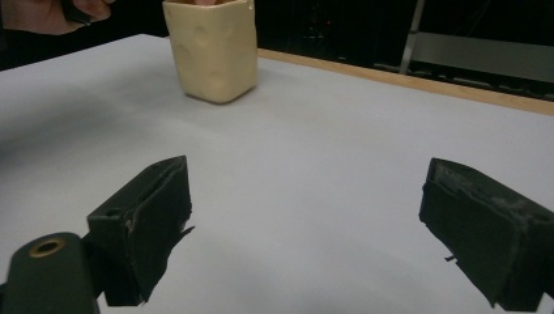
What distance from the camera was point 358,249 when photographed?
0.19 m

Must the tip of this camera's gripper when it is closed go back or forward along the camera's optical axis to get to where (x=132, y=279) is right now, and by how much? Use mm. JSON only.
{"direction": "back", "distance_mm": 48}

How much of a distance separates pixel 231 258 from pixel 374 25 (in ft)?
5.55

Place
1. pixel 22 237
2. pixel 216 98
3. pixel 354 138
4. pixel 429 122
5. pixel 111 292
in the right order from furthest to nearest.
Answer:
1. pixel 216 98
2. pixel 429 122
3. pixel 354 138
4. pixel 22 237
5. pixel 111 292

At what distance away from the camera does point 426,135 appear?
0.29 meters

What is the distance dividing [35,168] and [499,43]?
1.75 meters

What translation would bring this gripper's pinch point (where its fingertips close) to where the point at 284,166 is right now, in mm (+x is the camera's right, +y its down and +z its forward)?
(-2, 3, 141)

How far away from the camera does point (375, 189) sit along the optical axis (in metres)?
0.23

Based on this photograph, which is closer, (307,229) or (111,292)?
(111,292)

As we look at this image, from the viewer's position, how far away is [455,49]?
1441 millimetres

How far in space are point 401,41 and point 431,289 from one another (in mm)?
1721

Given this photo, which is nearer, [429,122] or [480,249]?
[480,249]

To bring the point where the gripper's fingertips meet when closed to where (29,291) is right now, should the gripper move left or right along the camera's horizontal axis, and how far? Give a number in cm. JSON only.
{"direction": "left", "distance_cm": 5.1}

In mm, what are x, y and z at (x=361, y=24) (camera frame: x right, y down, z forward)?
(495, -773, 1653)

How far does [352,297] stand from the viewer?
16.1cm

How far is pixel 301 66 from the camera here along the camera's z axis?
1.482 ft

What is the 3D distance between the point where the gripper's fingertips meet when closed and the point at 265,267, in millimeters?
91

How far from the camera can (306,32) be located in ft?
5.60

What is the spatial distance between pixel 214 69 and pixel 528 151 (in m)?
0.32

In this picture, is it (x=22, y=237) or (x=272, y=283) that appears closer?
(x=272, y=283)

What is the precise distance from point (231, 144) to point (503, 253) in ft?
0.80

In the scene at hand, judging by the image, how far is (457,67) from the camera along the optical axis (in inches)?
58.23

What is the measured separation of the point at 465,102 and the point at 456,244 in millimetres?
338

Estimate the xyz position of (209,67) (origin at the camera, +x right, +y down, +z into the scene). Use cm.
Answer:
(-7.5, -10.0, 31.7)

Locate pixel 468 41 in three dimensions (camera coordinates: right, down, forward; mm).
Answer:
(948, -570, 1393)

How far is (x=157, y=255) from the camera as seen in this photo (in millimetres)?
73

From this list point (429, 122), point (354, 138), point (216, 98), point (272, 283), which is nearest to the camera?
point (272, 283)
